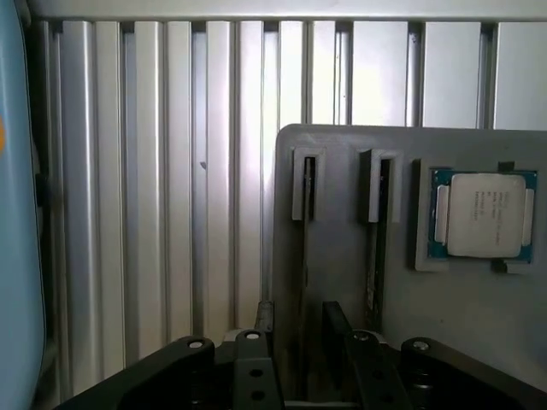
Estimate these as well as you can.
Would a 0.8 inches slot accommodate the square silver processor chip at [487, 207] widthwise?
no
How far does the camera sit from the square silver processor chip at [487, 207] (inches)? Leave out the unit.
6.6
